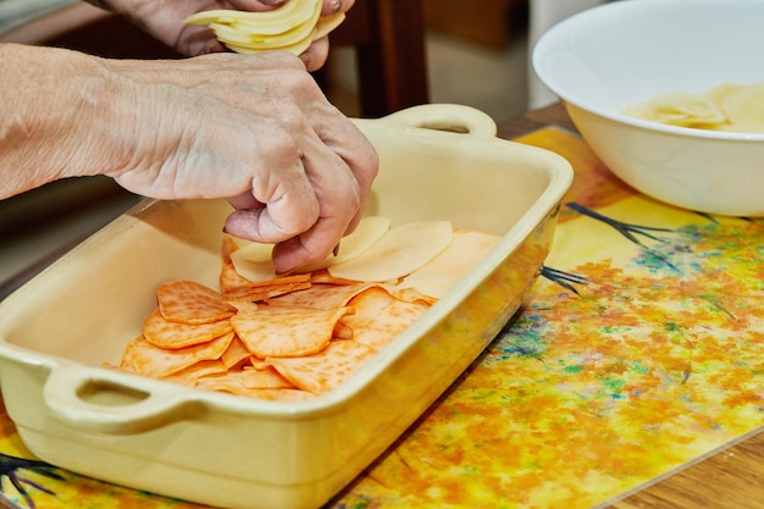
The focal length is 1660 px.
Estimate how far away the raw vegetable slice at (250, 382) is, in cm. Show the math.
Edges: (196, 386), (292, 386)
True span ≈ 5.8 cm
Span in pixels = 292 - 196 = 96 px
Distance from the camera = focal length · true span / span in pixels = 1660 · 5.8 / 96 = 100.3 cm
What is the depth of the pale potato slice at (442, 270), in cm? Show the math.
Edges: (396, 288), (499, 237)
True span ≈ 7.7 cm
Span in pixels = √((499 - 396)² + (288 - 237)²) = 115 px
Distance from the camera = focal length · true span / span in pixels = 1660 · 7.7 / 115 = 111.1 cm
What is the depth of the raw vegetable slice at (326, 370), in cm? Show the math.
Edges: (281, 376), (374, 351)
True span ≈ 5.8 cm
Span in pixels = √((374 - 281)² + (376 - 351)²) = 96 px
Distance from the camera = focal length · true span / span in pixels = 1660 · 5.8 / 96 = 100.3 cm
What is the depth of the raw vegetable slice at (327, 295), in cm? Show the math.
Edges: (266, 303), (375, 285)
True span ≈ 7.4 cm
Span in pixels = √((375 - 266)² + (303 - 285)²) = 110 px
Distance from the camera = focal length · true span / span in pixels = 1660 · 7.4 / 110 = 111.7 cm
